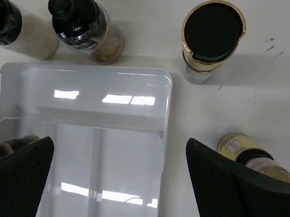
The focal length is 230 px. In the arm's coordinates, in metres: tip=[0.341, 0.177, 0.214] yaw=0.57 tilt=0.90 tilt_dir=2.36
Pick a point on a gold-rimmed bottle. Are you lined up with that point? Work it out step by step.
Gold-rimmed bottle: at (213, 34)
Going straight down, the gripper lands at: (159, 126)
Error right in the picture: about 0.061 m
Error up in the picture: about 0.076 m
Picture right, in the arm's axes = (cos(yaw), sin(yaw)) = (cos(0.57), sin(0.57)) = (0.842, 0.540)
Picture up, in the arm's axes = (-sin(yaw), cos(yaw)) = (-0.540, 0.842)
Move = error right * picture right + error up * picture up = 0.061 * (0.842, 0.540) + 0.076 * (-0.540, 0.842) = (0.010, 0.097) m
Target = tip + move = (0.341, 0.177) + (0.010, 0.097) = (0.351, 0.274) m
Distance to move = sqrt(0.010^2 + 0.097^2) = 0.098 m
Lined up (within 0.02 m)? 0.098 >= 0.02, so no
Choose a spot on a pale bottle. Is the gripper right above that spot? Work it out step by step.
Pale bottle: at (32, 37)
Going straight down, the gripper lands at: (159, 126)
Error right in the picture: about -0.170 m
Error up in the picture: about 0.126 m
Picture right, in the arm's axes = (cos(yaw), sin(yaw)) = (cos(0.57), sin(0.57)) = (0.842, 0.540)
Picture up, in the arm's axes = (-sin(yaw), cos(yaw)) = (-0.540, 0.842)
Move = error right * picture right + error up * picture up = -0.170 * (0.842, 0.540) + 0.126 * (-0.540, 0.842) = (-0.211, 0.014) m
Target = tip + move = (0.341, 0.177) + (-0.211, 0.014) = (0.130, 0.191) m
Distance to move = sqrt((-0.211)^2 + 0.014^2) = 0.211 m
Lined up (within 0.02 m)? 0.211 >= 0.02, so no
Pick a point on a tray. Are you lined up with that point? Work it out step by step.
Tray: at (82, 71)
Going straight down, the gripper lands at: (159, 126)
Error right in the picture: about -0.122 m
Error up in the picture: about 0.085 m
Picture right, in the arm's axes = (cos(yaw), sin(yaw)) = (cos(0.57), sin(0.57)) = (0.842, 0.540)
Picture up, in the arm's axes = (-sin(yaw), cos(yaw)) = (-0.540, 0.842)
Move = error right * picture right + error up * picture up = -0.122 * (0.842, 0.540) + 0.085 * (-0.540, 0.842) = (-0.149, 0.006) m
Target = tip + move = (0.341, 0.177) + (-0.149, 0.006) = (0.192, 0.183) m
Distance to move = sqrt((-0.149)^2 + 0.006^2) = 0.149 m
Lined up (within 0.02 m)? 0.149 >= 0.02, so no
